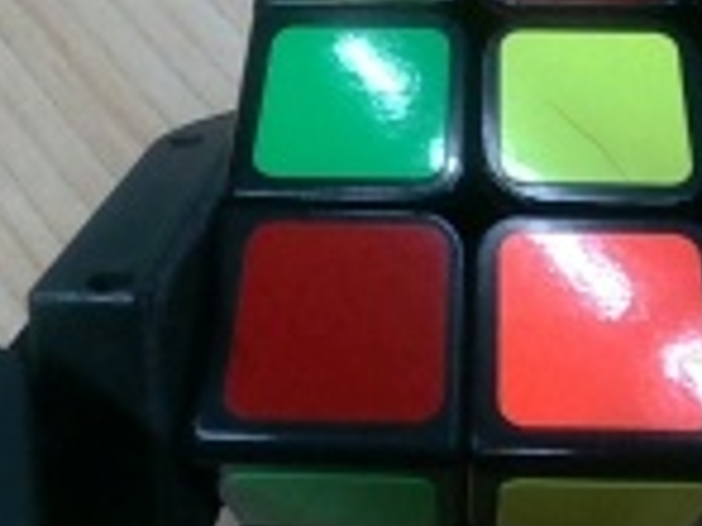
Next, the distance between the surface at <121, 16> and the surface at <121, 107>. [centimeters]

1.7 centimeters.

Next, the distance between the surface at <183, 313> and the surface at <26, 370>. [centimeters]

1.0 centimeters.

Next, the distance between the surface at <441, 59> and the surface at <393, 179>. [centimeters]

1.0 centimeters.

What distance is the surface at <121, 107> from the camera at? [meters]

0.151 meters.

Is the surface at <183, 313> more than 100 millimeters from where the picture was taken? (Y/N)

N.

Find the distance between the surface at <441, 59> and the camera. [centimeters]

7.3 centimeters.

